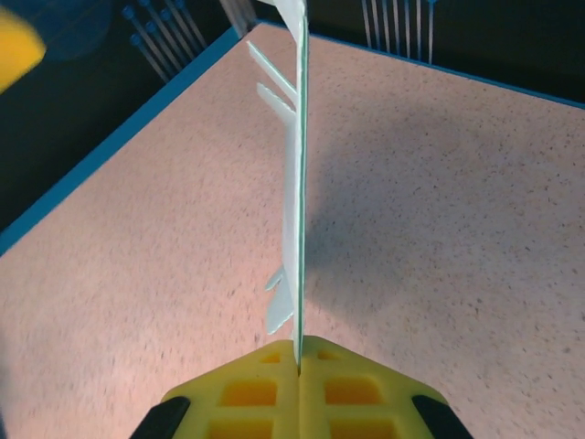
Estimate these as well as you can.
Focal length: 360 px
Q1. Which of the two, pixel (72, 255) or pixel (324, 174), is further from the camera?
A1. Pixel (72, 255).

Q2. Is pixel (274, 247) less than 50 cm away from where the picture was taken?
A2. Yes.

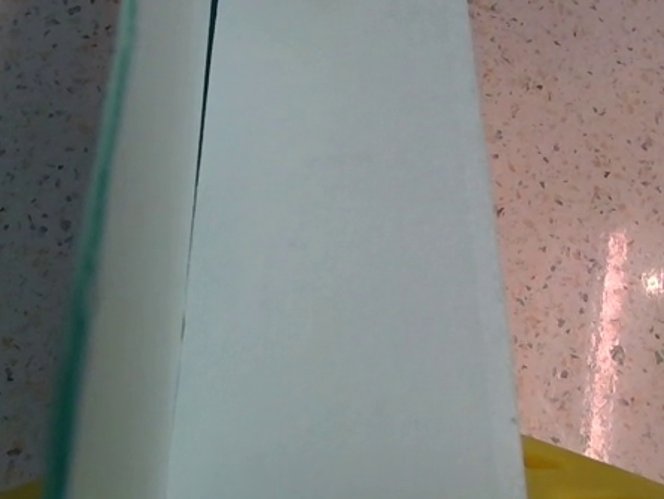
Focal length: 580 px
Q3. Which of the two, pixel (191, 425) or pixel (651, 395), is further from the camera?
A3. Pixel (651, 395).

Q4. Is pixel (12, 457) less than 34 cm away from where the picture was taken?
A4. Yes.

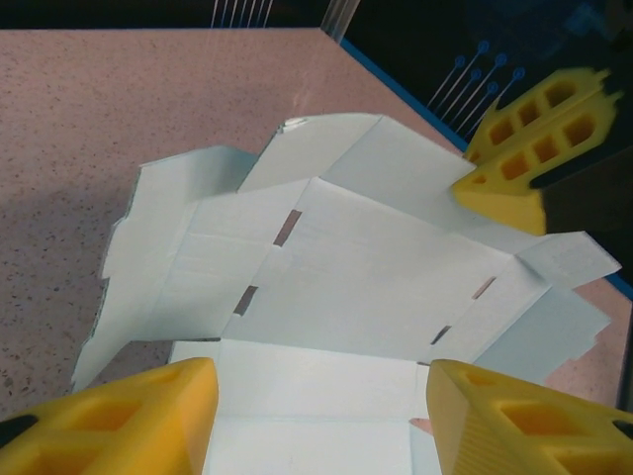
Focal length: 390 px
Q5. Which of the two, pixel (79, 94) or pixel (398, 446), is further from the camera?
A5. Pixel (79, 94).

Q6. Is pixel (53, 56) less than 87 cm away from where the picture was taken?
A6. Yes.

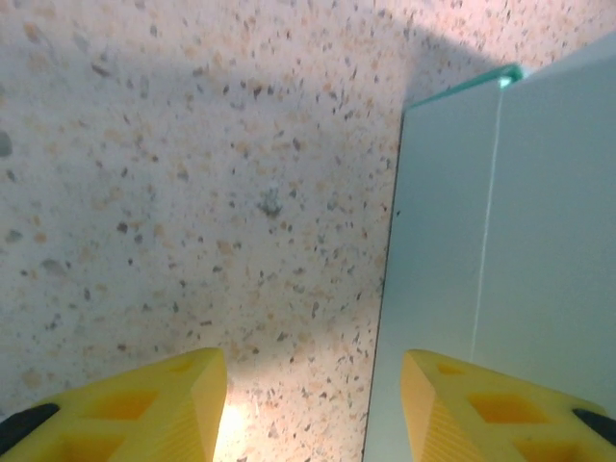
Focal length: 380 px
Q7. Which of the two, pixel (348, 190) or pixel (194, 34), is further from the camera?
A7. Pixel (348, 190).

Q8. Is pixel (244, 290) less than 24 cm away from where the picture was taken?
A8. Yes.

